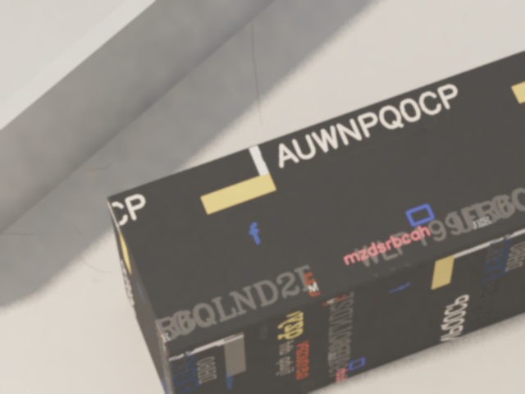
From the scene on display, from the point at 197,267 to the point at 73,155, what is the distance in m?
0.13

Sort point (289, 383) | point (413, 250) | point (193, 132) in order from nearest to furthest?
1. point (413, 250)
2. point (289, 383)
3. point (193, 132)

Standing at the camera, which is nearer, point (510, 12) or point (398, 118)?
point (398, 118)

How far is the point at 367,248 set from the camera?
719mm

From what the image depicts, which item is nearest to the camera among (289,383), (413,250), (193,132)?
(413,250)

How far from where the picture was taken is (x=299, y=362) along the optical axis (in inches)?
29.91

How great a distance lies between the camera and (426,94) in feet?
2.44

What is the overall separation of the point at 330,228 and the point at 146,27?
12.4 centimetres

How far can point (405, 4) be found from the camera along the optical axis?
866 millimetres

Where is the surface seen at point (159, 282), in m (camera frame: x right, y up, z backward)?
(-0.035, -0.030, -0.715)

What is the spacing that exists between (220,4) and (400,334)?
0.15m

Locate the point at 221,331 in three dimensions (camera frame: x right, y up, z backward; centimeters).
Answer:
(-1.4, -4.6, -70.7)

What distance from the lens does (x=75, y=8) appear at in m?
0.86

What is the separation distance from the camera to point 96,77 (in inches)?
31.12

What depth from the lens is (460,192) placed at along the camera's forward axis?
28.64 inches

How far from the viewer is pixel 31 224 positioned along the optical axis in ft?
2.71

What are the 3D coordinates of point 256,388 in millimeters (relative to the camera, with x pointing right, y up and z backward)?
(-2, -71, -767)

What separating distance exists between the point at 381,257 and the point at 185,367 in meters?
0.08

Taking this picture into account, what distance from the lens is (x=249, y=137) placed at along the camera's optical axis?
84.1 cm

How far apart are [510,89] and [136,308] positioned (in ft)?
0.53

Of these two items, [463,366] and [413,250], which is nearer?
[413,250]

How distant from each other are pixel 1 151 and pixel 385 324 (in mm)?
157
